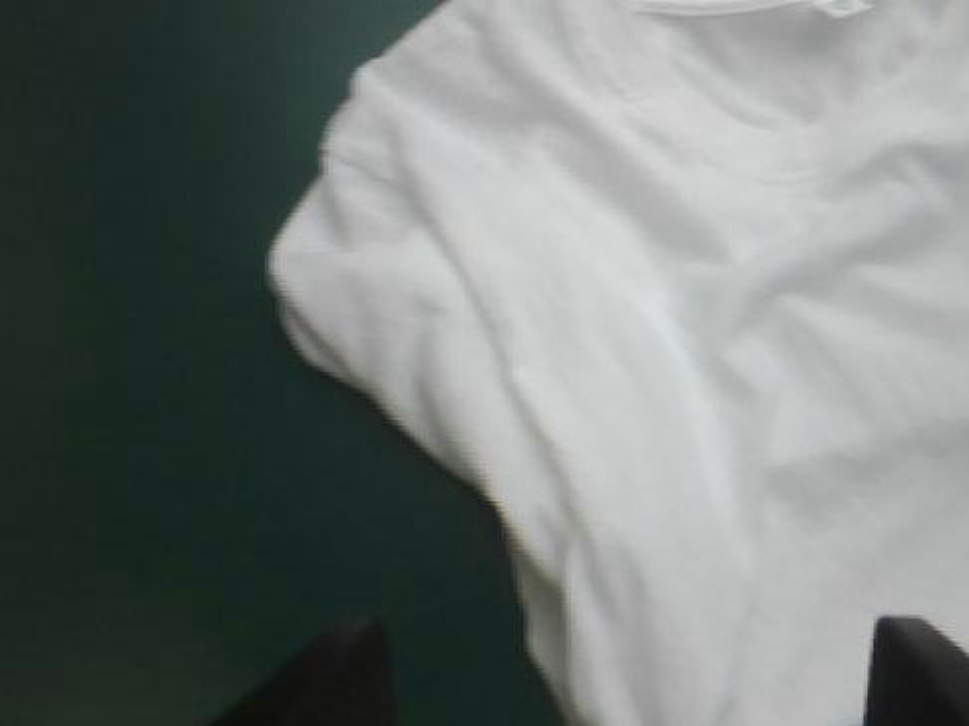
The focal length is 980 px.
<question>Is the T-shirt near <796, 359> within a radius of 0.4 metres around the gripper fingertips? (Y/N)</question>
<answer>Y</answer>
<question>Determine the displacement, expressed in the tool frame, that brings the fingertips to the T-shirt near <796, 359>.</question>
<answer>0.061 metres to the right, 0.030 metres down and 0.239 metres forward</answer>
